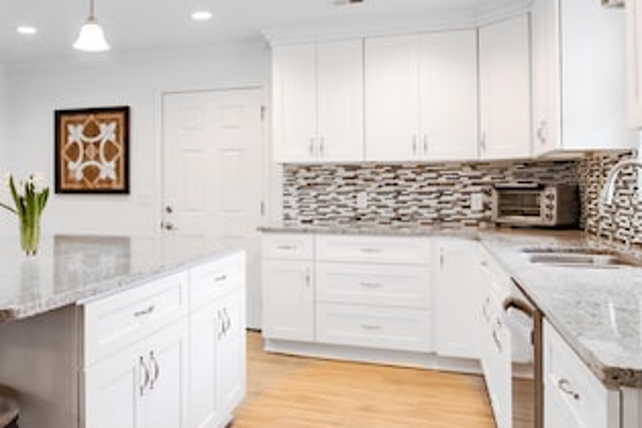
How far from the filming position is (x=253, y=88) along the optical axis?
4971 mm

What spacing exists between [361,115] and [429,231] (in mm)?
927

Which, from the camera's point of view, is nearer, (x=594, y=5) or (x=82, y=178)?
(x=594, y=5)

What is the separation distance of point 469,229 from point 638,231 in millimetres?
1443

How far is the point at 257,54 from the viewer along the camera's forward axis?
493 cm

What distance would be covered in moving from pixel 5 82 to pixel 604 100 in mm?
4793

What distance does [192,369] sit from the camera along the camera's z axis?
2450 mm

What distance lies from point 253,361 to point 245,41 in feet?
8.18

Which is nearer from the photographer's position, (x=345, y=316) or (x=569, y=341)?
(x=569, y=341)

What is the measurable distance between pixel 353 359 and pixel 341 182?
1.32 m

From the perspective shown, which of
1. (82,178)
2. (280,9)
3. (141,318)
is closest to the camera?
(141,318)

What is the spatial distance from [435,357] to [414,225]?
38.3 inches

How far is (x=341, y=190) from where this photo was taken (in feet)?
16.0

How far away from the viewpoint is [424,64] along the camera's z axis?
173 inches

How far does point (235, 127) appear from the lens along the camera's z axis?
502 cm

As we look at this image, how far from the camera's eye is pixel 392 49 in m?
4.43

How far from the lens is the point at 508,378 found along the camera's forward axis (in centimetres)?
259

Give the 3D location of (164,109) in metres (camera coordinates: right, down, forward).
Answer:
(-1.35, -0.90, 5.09)

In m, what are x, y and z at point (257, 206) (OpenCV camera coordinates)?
(-0.54, -0.06, 5.04)

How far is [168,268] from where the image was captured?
209 cm

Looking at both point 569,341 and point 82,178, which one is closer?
point 569,341

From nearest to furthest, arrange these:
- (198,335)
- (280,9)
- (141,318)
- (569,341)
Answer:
1. (569,341)
2. (141,318)
3. (198,335)
4. (280,9)

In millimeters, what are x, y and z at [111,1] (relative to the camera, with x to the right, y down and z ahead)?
(-1318, -1345, 3638)
